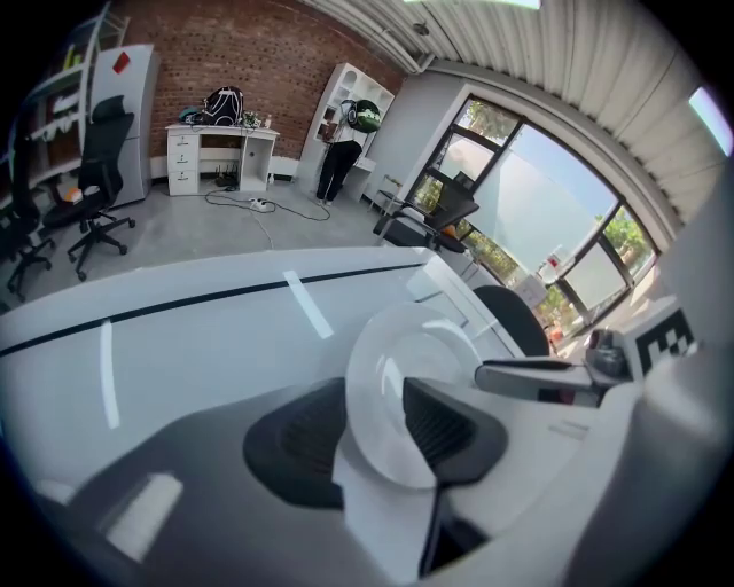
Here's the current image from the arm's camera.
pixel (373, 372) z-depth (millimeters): 116
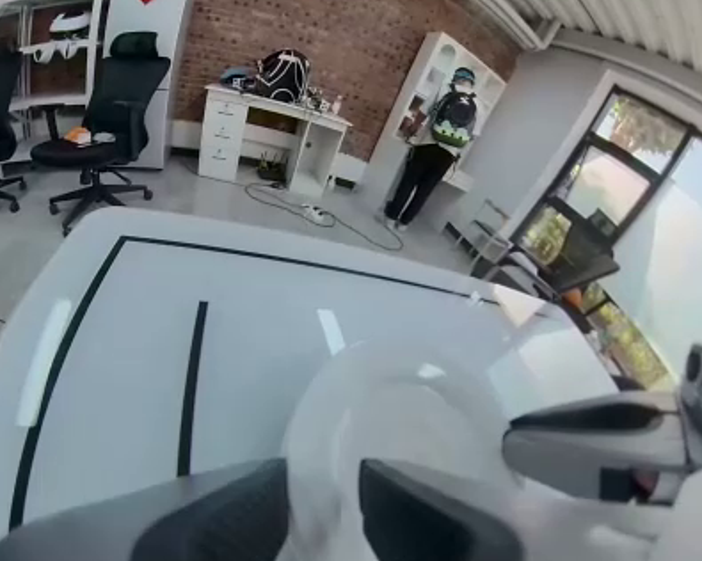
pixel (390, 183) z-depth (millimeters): 2654
